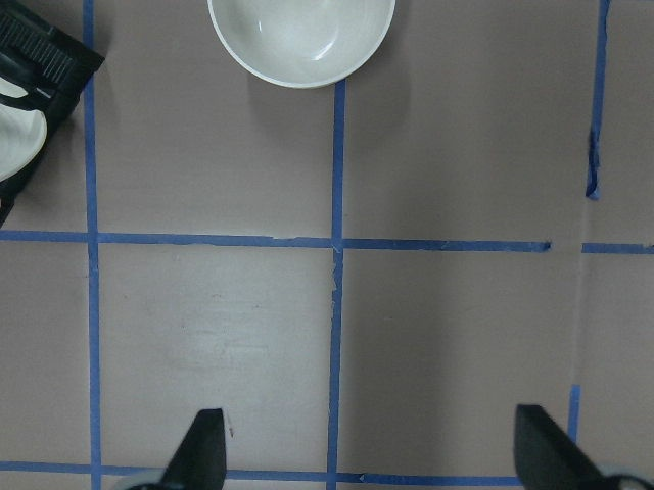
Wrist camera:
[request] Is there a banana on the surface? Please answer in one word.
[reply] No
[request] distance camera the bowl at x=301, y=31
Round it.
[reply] 44 centimeters
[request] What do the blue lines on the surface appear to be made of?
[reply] The blue lines appear to be made of adhesive tape.
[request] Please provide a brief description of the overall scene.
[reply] The photo looks down on a flat, greyish-beige surface marked with a grid of blue lines. A pale, round bowl is at the top, and a black object with a white rounded item lies at the left edge. Two dark gripper fingers are visible along the bottom edge.
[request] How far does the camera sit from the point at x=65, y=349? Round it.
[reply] 47 centimeters
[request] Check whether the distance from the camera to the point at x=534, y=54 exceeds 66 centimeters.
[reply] no
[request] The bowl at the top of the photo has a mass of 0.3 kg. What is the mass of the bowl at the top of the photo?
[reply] The mass of the bowl is 0.3 kg.
